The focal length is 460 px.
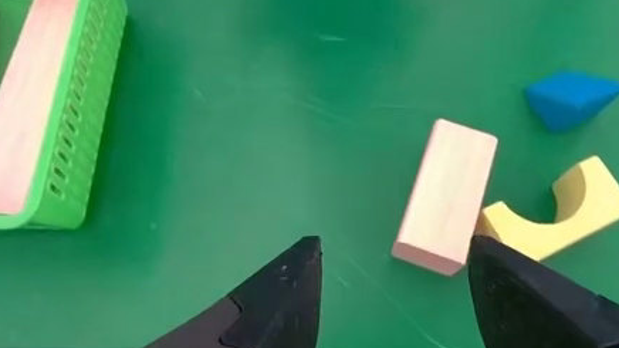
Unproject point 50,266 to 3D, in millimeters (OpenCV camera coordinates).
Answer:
(-118, 42, 220)

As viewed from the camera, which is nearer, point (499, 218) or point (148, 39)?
point (499, 218)

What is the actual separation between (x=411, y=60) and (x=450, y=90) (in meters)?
0.028

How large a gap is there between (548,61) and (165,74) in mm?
212

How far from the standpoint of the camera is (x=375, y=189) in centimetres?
22.8

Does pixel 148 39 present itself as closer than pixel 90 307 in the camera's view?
No

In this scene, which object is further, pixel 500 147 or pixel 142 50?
pixel 142 50

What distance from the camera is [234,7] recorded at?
267mm

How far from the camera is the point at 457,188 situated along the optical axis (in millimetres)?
194

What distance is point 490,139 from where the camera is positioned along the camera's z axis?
0.201 meters

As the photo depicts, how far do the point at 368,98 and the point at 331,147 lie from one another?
34 millimetres

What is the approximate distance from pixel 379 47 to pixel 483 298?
7.50 inches

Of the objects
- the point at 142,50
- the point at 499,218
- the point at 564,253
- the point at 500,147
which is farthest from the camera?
the point at 142,50

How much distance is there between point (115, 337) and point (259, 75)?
0.144 metres

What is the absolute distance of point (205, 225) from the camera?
0.736 ft

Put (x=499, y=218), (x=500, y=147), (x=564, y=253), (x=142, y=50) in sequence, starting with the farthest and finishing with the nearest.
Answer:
(x=142, y=50)
(x=500, y=147)
(x=564, y=253)
(x=499, y=218)

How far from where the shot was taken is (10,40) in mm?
260

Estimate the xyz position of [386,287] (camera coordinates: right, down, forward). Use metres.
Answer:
(0.036, 0.053, 0.211)

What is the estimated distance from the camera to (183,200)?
229 mm

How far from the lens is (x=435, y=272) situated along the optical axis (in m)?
0.213

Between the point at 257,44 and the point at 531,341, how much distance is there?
221 mm

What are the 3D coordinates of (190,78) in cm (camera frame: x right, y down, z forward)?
(-6.2, -5.1, 25.2)

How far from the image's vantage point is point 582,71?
0.812ft
